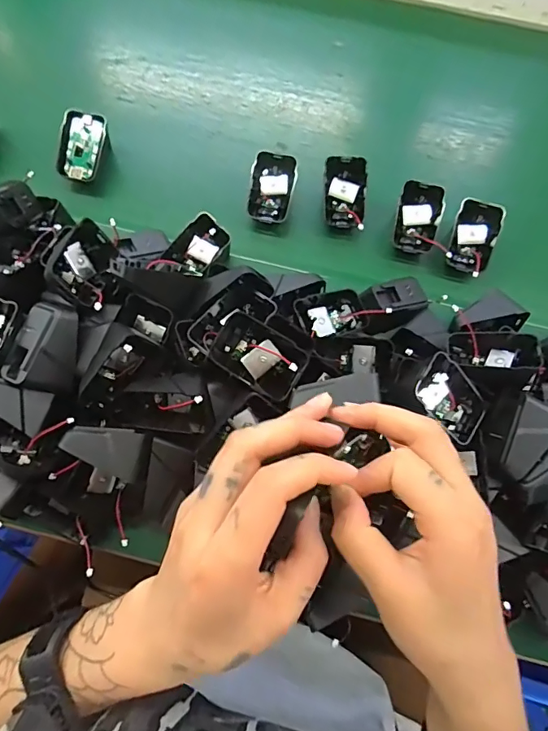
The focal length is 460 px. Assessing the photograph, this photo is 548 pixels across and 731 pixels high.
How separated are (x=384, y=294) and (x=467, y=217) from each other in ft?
0.399

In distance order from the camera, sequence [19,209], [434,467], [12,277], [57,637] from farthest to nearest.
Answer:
[19,209], [12,277], [57,637], [434,467]

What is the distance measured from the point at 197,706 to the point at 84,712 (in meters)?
0.065

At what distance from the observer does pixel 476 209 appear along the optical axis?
1.502 feet

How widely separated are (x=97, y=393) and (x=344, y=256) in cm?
28.9

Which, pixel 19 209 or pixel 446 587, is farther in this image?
pixel 19 209

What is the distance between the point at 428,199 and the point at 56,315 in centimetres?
36.8

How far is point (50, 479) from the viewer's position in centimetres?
36.3

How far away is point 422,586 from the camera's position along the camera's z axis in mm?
211

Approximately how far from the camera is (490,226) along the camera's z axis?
1.518ft

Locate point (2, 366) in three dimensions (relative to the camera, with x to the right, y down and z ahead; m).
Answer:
(-0.205, 0.001, 0.349)

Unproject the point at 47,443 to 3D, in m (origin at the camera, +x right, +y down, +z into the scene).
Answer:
(-0.177, 0.061, 0.361)

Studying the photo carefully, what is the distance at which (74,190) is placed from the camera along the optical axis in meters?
0.502

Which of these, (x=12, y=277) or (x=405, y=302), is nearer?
(x=12, y=277)

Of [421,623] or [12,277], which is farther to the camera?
[12,277]

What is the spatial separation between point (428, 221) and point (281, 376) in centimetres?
25.4

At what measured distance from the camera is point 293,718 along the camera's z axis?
0.296 meters

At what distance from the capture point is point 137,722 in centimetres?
24.8

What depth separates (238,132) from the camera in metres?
0.527

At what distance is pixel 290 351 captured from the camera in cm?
35.4

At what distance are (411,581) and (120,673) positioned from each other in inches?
6.26

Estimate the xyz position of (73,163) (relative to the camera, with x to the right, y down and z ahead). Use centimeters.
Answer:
(-20.9, -21.0, 48.1)

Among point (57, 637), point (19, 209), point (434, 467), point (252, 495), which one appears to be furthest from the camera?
point (19, 209)
